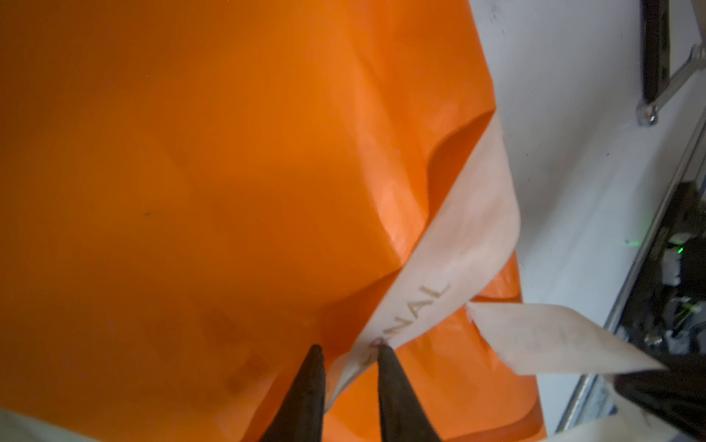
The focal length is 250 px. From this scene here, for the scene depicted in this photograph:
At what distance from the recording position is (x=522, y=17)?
18.3cm

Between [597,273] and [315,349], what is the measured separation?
11.24 inches

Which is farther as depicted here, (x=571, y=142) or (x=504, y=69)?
(x=571, y=142)

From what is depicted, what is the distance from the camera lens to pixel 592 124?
222 mm

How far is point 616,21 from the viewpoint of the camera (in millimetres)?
232

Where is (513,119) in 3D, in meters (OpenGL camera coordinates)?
(0.120, 0.070, -0.182)

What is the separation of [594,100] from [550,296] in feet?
0.56

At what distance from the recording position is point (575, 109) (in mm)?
212

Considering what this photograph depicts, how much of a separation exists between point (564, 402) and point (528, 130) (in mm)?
226

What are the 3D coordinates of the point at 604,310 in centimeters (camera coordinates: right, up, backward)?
(24.8, -8.2, -24.1)

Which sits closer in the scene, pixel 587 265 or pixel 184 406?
pixel 184 406

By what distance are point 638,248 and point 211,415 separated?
0.41m

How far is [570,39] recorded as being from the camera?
20.6 cm

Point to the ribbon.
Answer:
(458, 237)

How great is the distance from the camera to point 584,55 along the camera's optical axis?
0.21 meters

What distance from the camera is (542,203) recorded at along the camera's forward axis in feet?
0.65

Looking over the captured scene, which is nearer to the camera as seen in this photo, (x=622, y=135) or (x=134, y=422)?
(x=134, y=422)

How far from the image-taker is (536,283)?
7.84 inches
